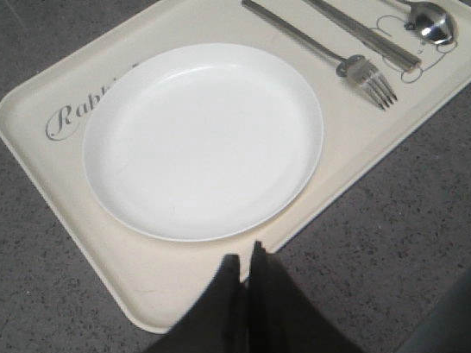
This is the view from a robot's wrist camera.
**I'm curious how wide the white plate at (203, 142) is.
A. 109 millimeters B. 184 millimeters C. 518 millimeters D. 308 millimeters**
B

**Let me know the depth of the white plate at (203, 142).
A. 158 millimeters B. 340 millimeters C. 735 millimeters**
B

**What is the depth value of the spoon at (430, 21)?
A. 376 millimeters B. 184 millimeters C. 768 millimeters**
A

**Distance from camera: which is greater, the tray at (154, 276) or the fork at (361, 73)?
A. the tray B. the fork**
B

